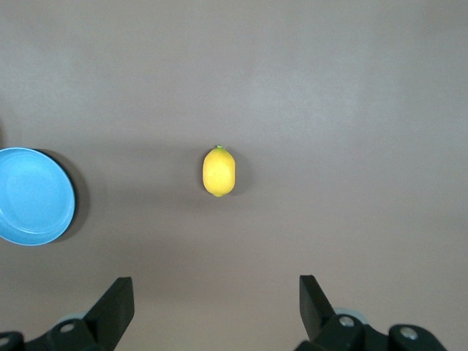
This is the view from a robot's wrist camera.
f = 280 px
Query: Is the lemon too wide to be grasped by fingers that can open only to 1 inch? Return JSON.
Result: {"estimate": true}
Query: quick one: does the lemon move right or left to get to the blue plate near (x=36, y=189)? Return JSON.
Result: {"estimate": "left"}
